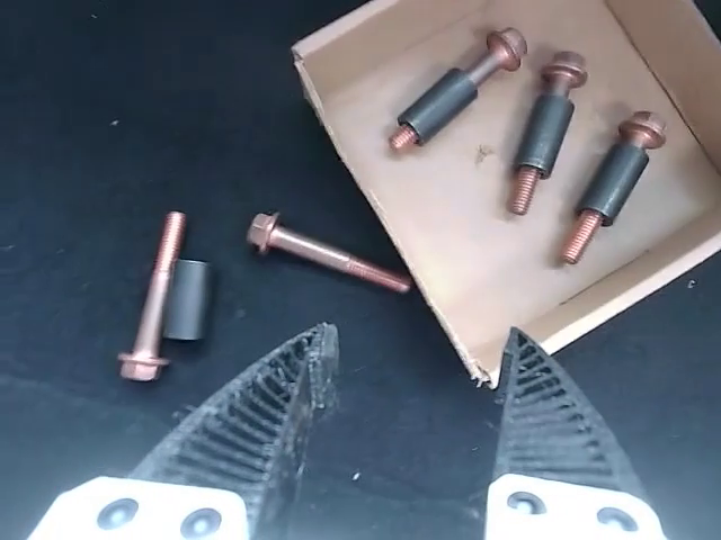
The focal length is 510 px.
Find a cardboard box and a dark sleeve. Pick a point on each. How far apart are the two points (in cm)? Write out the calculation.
Cardboard box: at (455, 296), depth ≈ 23.0 cm
Dark sleeve: at (187, 300), depth ≈ 21.7 cm
Difference across the image ≈ 11.6 cm
Depth difference = 23.0 - 21.7 = 1.3 cm
Distance = √(difference across the image² + depth difference²) = √(11.6² + 1.3²) = 11.7 cm
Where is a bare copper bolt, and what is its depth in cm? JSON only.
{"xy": [329, 252], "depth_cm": 22.7}
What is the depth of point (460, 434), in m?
0.229
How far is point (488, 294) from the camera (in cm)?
22.9
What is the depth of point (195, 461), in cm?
8.6
